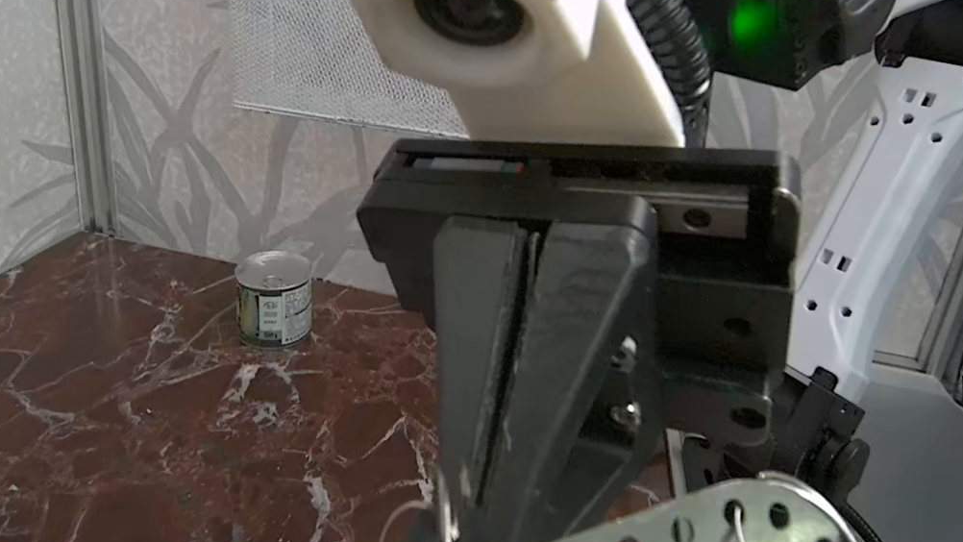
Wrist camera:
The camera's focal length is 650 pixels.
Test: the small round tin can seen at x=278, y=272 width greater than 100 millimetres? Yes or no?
No.

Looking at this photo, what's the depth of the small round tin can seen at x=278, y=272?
0.642 metres.

